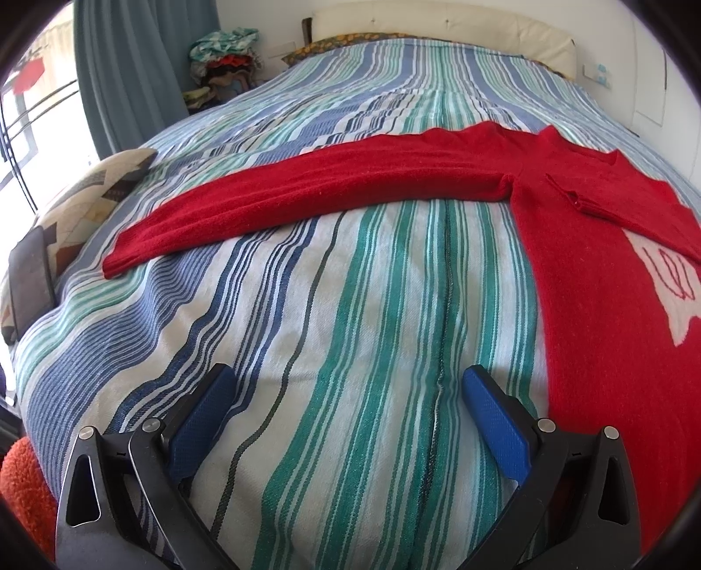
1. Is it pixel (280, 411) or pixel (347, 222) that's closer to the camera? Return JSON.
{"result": "pixel (280, 411)"}
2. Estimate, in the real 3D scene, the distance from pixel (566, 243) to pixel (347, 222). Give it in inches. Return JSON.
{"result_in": 5.2}
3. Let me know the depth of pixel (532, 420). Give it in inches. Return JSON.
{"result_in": 2.4}
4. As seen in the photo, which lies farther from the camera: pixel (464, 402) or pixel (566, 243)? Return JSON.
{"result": "pixel (566, 243)"}
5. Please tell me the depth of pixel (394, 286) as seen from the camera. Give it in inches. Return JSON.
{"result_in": 4.6}
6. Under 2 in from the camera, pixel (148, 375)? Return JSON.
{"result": false}
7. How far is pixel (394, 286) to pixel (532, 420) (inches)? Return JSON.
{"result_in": 3.1}
